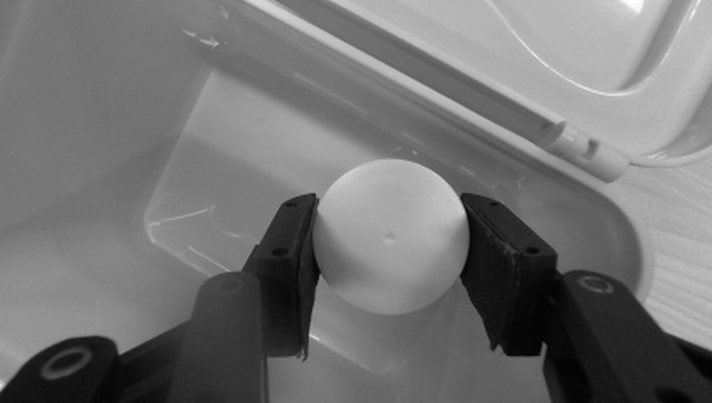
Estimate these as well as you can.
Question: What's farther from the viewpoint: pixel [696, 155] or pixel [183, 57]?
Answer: Pixel [183, 57]

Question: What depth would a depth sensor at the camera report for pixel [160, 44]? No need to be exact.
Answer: Roughly 191 millimeters

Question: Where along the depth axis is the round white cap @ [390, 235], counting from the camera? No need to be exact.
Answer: Roughly 89 millimeters

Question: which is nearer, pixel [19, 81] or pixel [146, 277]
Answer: Pixel [19, 81]

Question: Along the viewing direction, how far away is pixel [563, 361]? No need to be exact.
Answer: Roughly 68 millimeters

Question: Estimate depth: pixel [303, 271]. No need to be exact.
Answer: Roughly 78 millimeters

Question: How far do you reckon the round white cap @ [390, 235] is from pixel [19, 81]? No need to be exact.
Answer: Roughly 151 millimeters

